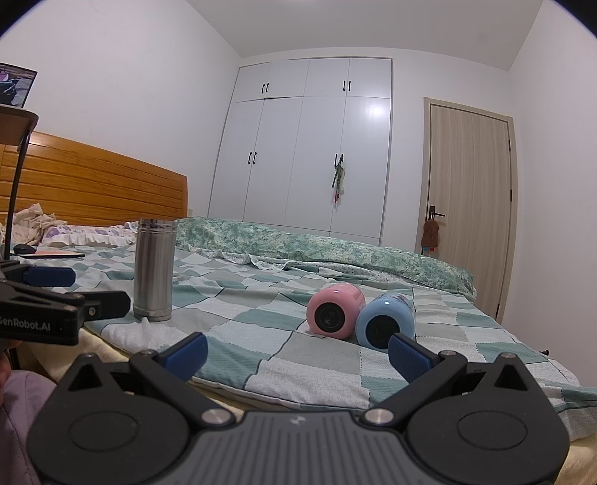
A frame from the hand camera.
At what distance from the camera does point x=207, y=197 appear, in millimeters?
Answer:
2724 mm
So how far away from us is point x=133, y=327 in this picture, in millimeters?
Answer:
298 mm
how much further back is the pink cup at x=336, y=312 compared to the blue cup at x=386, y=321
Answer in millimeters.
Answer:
56 mm
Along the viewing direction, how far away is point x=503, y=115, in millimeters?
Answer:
1813 mm
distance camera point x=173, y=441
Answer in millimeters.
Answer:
44 mm
